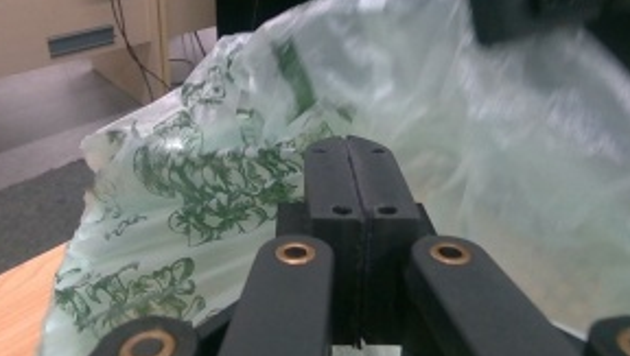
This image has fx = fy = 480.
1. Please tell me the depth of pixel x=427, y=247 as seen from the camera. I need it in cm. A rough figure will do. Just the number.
8
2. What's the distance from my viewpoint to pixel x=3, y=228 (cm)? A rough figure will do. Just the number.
125
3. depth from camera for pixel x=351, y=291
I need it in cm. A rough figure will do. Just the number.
8
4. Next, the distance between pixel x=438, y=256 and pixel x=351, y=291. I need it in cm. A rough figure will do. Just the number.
2
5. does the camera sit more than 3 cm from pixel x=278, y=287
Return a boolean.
true
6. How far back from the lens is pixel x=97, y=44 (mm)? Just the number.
1467
